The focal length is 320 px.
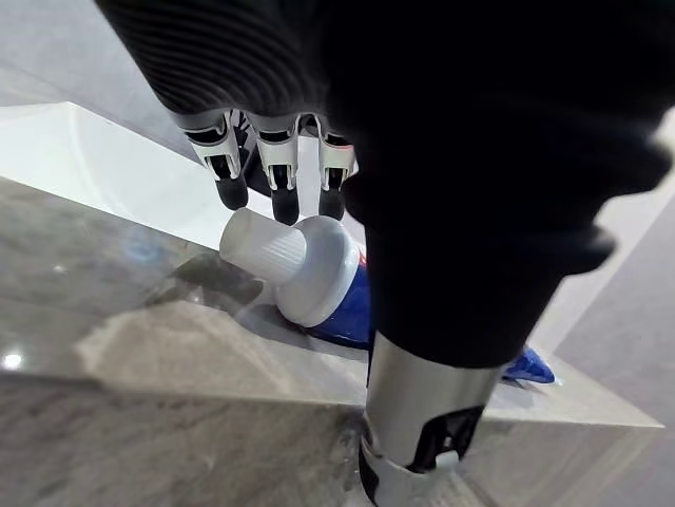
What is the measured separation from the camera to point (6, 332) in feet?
0.20

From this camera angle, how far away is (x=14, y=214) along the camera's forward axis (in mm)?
98

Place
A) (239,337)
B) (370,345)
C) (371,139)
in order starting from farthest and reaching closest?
(239,337)
(370,345)
(371,139)

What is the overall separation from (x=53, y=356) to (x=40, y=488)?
27 mm

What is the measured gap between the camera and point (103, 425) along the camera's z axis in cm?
6.4

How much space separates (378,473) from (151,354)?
2.47 inches

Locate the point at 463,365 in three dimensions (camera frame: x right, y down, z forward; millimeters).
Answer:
(22, 20, 61)

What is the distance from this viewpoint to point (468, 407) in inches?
2.62

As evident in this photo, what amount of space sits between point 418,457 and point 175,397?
56 millimetres

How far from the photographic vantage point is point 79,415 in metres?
0.06

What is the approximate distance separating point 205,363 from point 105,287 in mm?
38

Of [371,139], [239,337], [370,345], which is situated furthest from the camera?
[239,337]

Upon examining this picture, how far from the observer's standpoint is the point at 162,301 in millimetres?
98

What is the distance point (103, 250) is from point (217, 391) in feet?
0.22

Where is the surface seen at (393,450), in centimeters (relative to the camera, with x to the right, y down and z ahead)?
(1.1, 4.3, 7.3)

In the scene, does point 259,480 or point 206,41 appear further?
point 259,480

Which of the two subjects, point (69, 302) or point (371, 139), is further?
point (69, 302)

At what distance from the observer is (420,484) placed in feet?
0.25

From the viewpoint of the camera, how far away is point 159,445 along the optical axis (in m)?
0.07

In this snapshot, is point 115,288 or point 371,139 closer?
point 371,139

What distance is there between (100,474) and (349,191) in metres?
0.08

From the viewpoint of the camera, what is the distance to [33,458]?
6.2 cm

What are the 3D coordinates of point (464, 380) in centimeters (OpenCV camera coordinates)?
(2.3, 2.3, 6.2)
